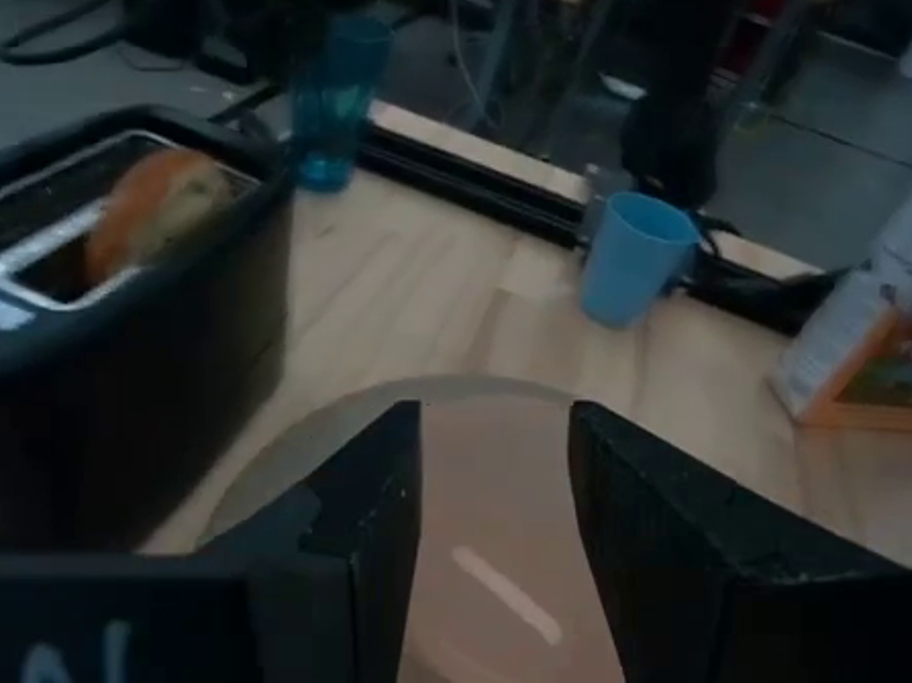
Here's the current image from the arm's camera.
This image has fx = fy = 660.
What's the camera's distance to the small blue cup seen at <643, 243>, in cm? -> 54.1 cm.
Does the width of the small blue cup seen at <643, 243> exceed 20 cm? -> No.
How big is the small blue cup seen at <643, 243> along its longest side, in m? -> 0.119 m.
